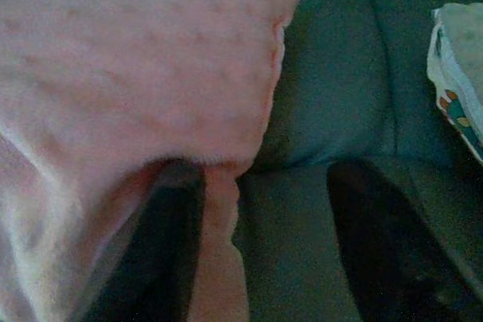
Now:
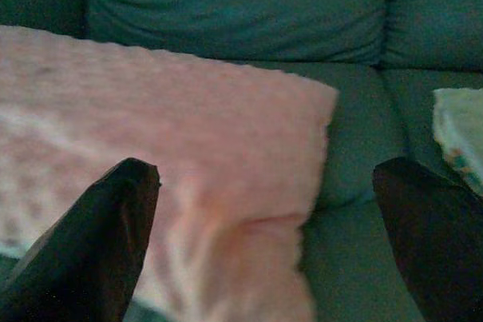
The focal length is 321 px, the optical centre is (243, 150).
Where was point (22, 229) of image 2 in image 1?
out of view
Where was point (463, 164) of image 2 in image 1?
[461, 115]
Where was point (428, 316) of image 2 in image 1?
on the gripper
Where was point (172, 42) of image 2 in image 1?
out of view
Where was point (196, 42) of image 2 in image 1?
out of view
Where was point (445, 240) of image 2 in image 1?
on the gripper
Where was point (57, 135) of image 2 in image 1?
out of view
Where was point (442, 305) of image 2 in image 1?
on the gripper
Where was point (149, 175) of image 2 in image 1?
on the gripper
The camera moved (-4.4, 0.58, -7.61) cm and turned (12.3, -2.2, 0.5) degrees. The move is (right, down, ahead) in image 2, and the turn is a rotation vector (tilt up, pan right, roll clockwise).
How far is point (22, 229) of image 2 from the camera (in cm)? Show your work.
Match in image 1: out of view, so can't triangulate
Estimated depth ≈ 16.4 cm
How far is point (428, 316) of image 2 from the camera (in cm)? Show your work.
Match in image 1: it moves with the camera, so can't triangulate
Estimated depth ≈ 7.3 cm
